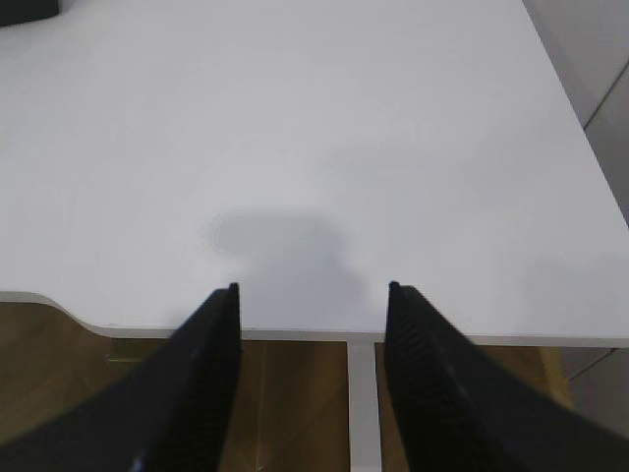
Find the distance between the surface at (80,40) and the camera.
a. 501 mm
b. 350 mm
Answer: a
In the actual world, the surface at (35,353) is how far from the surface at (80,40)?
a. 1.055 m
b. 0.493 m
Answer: a
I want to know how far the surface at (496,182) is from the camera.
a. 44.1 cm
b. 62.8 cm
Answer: a
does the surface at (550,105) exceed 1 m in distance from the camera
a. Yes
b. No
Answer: b
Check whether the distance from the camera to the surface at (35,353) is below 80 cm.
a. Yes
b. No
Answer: b
